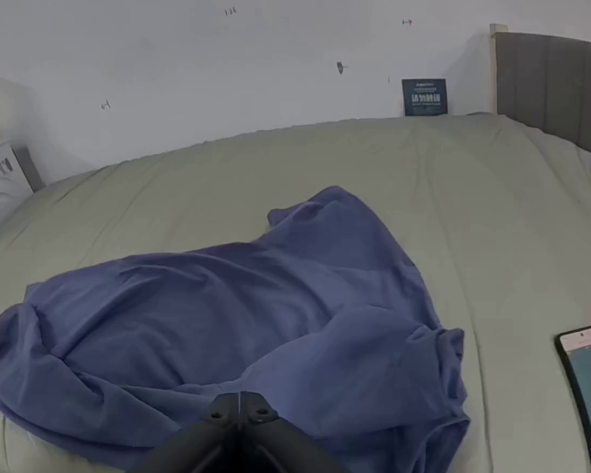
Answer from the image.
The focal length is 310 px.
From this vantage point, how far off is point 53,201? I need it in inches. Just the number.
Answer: 34.5
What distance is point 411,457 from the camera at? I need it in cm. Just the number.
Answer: 16.3
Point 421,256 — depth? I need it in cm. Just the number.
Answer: 36.4
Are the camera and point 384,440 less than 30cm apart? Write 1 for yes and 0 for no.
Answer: 1
